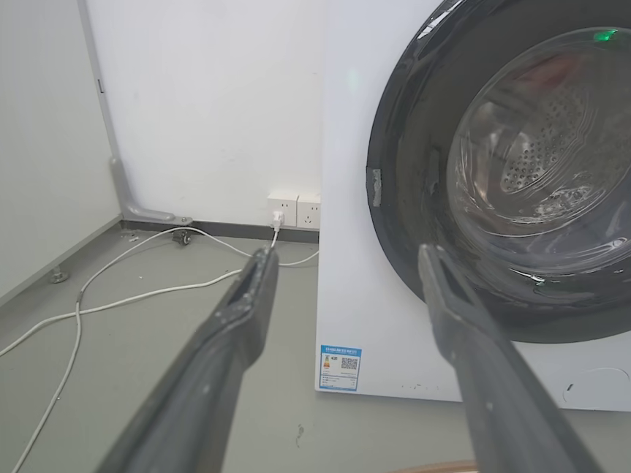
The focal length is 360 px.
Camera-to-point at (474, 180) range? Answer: Approximately 45.6 cm
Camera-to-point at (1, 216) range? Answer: Approximately 84.2 cm
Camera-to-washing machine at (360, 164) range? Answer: Approximately 43.7 cm
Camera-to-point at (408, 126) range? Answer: Approximately 39.0 cm
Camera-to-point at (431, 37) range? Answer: Approximately 34.1 cm
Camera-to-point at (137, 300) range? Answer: Approximately 99.3 cm
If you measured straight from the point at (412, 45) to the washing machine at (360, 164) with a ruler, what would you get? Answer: Approximately 14.4 cm
